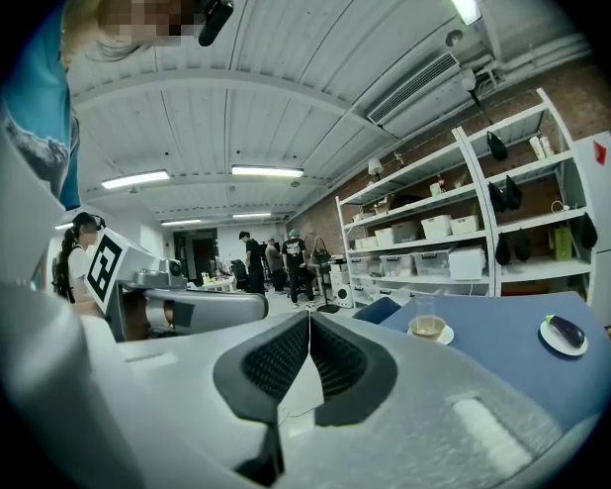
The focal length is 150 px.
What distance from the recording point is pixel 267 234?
16.847ft

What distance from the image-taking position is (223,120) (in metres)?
1.376

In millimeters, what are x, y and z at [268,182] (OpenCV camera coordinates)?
(-783, -1292, 2940)

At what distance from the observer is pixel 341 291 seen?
99.60 inches

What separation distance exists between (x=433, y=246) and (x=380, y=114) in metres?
1.817

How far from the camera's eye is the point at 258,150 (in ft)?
6.980

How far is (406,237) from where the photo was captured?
5.034ft

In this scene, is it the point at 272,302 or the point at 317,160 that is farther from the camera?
the point at 272,302

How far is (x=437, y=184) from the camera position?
125.0cm

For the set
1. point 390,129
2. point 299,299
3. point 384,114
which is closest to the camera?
point 384,114

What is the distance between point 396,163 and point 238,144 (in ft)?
8.154

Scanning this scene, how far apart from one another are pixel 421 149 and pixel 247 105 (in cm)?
236.6

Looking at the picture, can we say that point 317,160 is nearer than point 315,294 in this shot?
Yes

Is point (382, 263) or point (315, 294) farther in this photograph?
point (315, 294)

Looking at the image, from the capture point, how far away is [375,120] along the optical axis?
141.7 centimetres

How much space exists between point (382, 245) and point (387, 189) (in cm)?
88.5

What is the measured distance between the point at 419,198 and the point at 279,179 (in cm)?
259.8

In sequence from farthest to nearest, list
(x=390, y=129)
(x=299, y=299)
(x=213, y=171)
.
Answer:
(x=299, y=299)
(x=213, y=171)
(x=390, y=129)

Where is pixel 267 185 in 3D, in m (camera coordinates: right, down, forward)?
(-0.949, -1.453, 3.486)

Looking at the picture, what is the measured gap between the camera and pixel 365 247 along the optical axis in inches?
82.11

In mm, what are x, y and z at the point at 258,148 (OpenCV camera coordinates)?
(-762, -1521, 2083)

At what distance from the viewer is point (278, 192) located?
3.997 metres

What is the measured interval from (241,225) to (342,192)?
3574 millimetres
